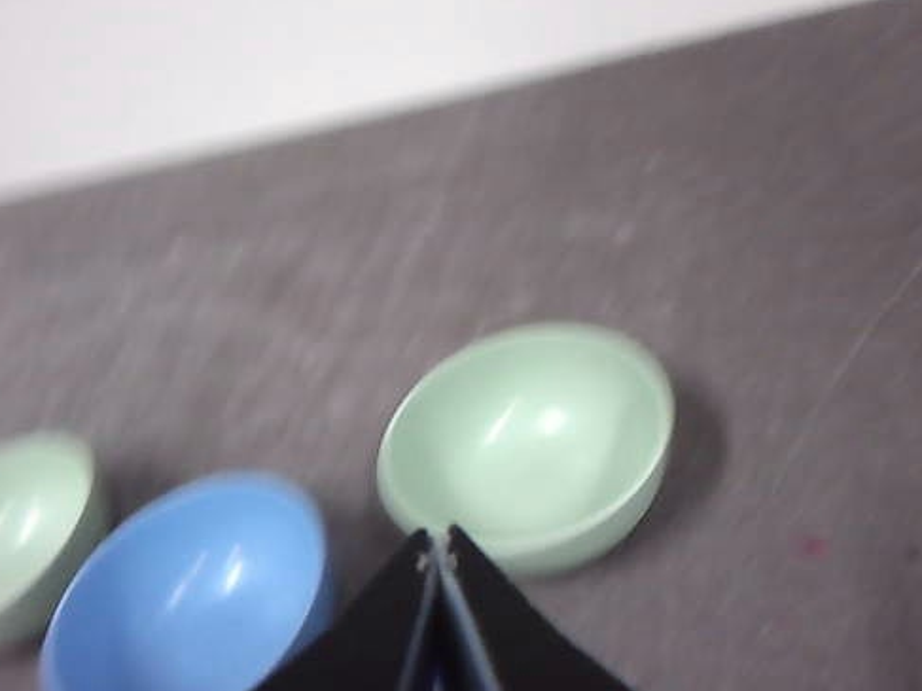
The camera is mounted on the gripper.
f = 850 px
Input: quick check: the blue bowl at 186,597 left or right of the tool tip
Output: Left, I think.
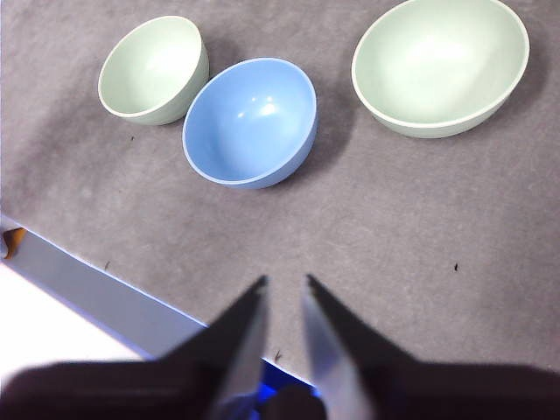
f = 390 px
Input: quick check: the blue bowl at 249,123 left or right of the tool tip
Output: Left, I think.
